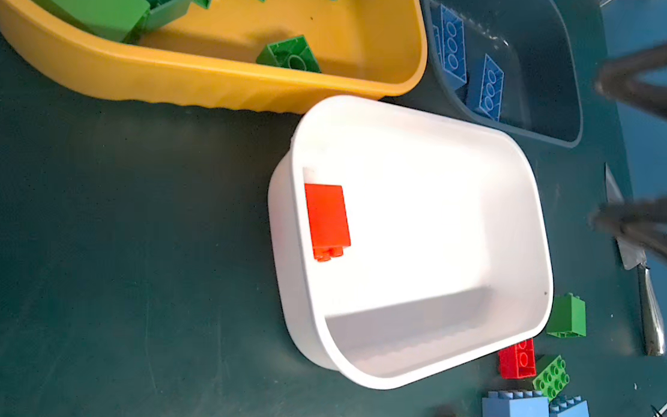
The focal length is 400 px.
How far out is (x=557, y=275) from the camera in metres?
0.454

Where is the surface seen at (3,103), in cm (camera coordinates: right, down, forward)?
(-14.9, -4.3, 22.2)

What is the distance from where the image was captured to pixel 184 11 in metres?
0.266

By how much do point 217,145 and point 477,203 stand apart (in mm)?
236

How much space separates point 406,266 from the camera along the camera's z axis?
1.068 feet

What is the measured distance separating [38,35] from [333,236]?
0.155m

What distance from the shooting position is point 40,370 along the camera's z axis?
19.8cm

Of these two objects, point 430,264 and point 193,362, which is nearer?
point 193,362

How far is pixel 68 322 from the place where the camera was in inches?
8.23

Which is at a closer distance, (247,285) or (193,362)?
(193,362)

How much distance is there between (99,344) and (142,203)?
0.070 metres

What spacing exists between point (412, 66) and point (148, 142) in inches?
6.87

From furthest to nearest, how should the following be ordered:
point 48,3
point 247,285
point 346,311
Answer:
1. point 346,311
2. point 247,285
3. point 48,3

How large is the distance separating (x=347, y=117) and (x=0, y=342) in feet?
0.653

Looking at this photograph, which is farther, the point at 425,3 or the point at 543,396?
the point at 543,396

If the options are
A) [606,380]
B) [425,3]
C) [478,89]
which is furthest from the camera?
[606,380]

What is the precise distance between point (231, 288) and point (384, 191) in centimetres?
14.1

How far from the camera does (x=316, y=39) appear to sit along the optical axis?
0.329 metres

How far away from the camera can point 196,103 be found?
26.0 centimetres

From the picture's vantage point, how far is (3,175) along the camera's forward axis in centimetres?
21.4

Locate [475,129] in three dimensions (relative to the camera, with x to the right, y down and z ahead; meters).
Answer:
(0.112, -0.055, 0.310)

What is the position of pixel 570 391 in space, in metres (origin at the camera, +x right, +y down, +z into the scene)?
(0.279, 0.200, 0.417)

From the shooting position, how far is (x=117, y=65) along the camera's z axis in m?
0.204
